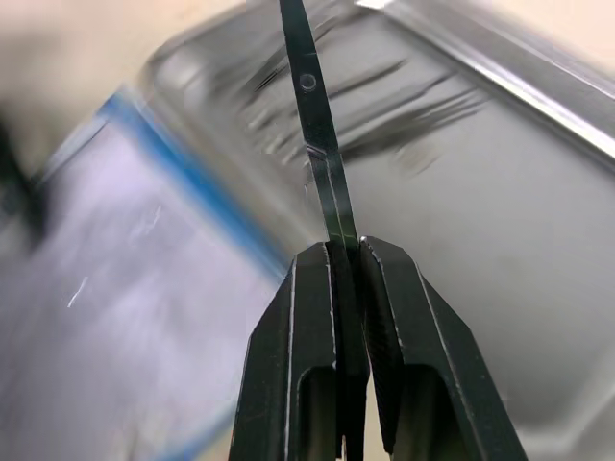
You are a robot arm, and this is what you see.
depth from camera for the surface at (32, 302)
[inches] Looks like 7.1 in.
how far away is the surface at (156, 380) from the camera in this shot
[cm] Roughly 16.1 cm from the viewpoint.
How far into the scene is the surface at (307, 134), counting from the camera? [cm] Depth: 9.2 cm.
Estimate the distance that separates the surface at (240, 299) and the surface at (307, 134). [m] I'd say 0.102 m.
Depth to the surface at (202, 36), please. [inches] Maybe 10.6 in.
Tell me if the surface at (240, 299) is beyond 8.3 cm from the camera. yes
